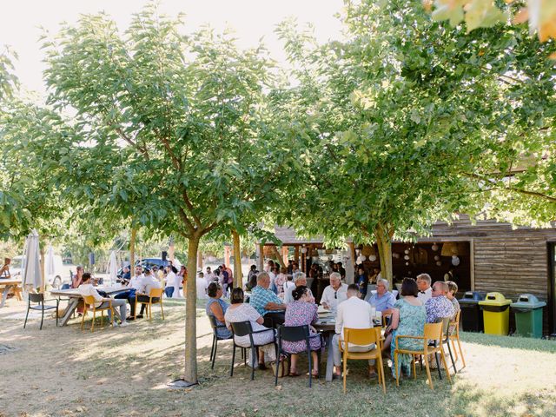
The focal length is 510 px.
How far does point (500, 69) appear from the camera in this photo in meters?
5.45

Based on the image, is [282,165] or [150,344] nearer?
[282,165]

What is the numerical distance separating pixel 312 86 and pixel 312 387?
5.48 meters

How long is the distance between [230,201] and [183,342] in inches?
208

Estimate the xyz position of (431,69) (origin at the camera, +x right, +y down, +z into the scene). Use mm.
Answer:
(1794, -1621, 5910)

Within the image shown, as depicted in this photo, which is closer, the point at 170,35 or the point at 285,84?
the point at 170,35

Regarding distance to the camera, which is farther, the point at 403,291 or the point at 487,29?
the point at 403,291

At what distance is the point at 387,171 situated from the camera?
717cm

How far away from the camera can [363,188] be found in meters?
7.55

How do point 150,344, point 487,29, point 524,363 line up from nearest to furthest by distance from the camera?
point 487,29 < point 524,363 < point 150,344

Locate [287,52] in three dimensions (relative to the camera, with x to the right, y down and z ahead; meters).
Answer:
(0.20, -3.19, 10.33)

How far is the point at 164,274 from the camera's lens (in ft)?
92.2

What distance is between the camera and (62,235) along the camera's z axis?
15.1 metres

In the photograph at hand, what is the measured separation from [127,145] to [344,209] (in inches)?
137

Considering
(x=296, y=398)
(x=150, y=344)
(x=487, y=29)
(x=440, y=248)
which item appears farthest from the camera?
(x=440, y=248)

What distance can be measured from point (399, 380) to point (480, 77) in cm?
429

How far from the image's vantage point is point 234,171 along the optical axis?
6027mm

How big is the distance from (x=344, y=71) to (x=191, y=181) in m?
4.42

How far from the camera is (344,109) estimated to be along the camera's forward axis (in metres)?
9.09

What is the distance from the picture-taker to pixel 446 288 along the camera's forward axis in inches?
311

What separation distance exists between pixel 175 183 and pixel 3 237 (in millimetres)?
2233

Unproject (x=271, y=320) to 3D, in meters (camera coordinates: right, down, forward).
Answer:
(-0.11, 1.92, 8.67)

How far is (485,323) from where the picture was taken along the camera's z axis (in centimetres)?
1431
